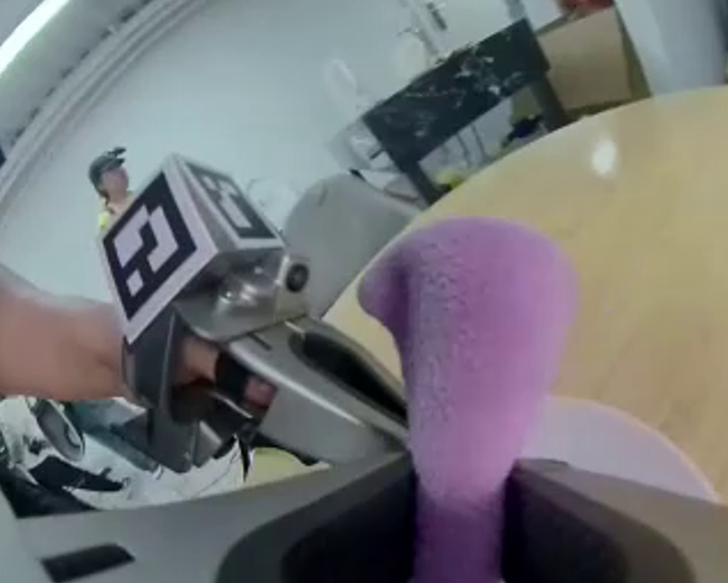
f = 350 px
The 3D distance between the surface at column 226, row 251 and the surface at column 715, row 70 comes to 122.8 cm.
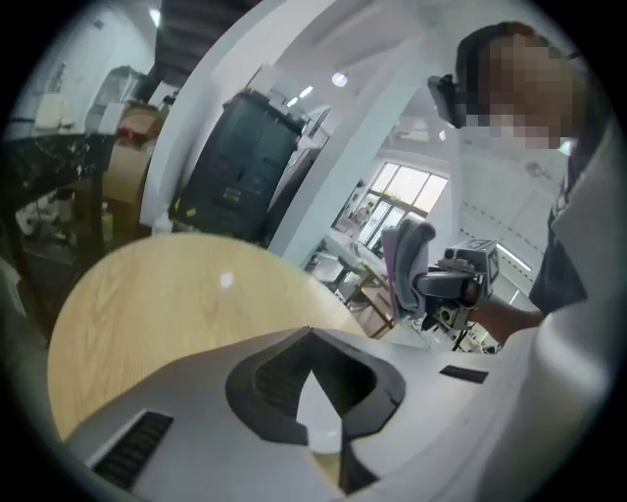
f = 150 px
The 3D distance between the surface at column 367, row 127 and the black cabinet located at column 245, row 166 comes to 72.4 cm.
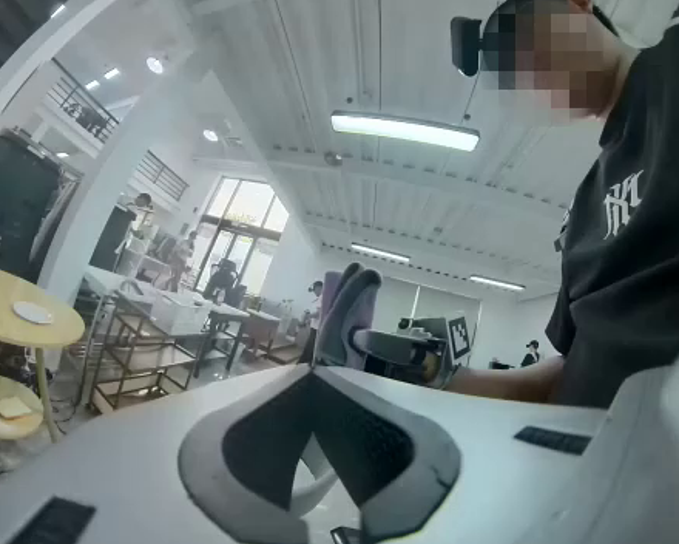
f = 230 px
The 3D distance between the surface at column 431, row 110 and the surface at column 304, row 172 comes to 188.0 cm.
